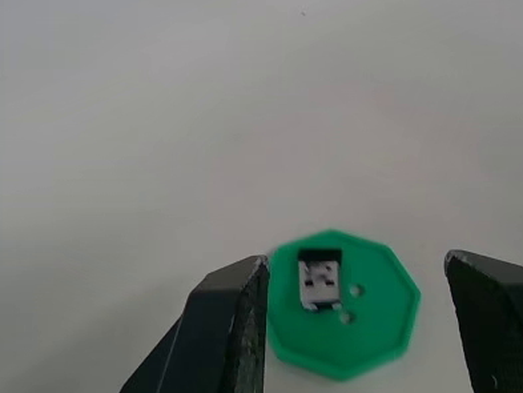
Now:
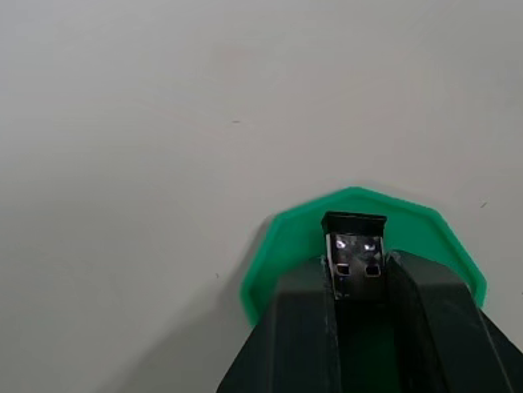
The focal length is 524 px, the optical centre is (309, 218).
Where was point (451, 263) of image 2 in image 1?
[399, 282]
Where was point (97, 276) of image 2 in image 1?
[144, 292]
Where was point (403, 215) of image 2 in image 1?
[362, 248]
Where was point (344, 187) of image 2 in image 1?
[321, 229]
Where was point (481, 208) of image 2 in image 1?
[422, 247]
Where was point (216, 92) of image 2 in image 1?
[227, 162]
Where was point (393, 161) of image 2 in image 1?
[359, 214]
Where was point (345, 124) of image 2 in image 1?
[324, 187]
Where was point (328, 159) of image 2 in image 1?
[312, 211]
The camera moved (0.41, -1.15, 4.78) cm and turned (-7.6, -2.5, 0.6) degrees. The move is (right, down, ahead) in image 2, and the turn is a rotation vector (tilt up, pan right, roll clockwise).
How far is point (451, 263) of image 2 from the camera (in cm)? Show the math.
Same point in image 1: (399, 282)
Lens distortion: small
Without the rotation = (399, 282) rotated by (7.6, 2.5, -0.6) degrees = (422, 211)
Parallax in y = 211 − 263 = -52 px
Pixels from centre = 211 − 218 = -7 px
Depth = (focal length × move down − pixels from centre × move ahead) ÷ parallax = (524 × (-1.15) − (-7) × 4.78) ÷ (-52) = (-602.6 − (-33.46)) ÷ (-52) = -569.14 ÷ (-52) = 10.9 cm
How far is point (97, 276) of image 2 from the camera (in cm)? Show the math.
Same point in image 1: (144, 292)
Lens distortion: small
Without the rotation = (144, 292) rotated by (7.6, 2.5, -0.6) degrees = (171, 223)
Parallax in x = 171 − 97 = 74 px
Pixels from centre = 171 − 309 = -138 px
Depth = (focal length × move right − pixels from centre × move ahead) ÷ parallax = (524 × 0.41 − (-138) × 4.78) ÷ 74 = (214.84 − (-659.64)) ÷ 74 = 874.48 ÷ 74 = 11.8 cm
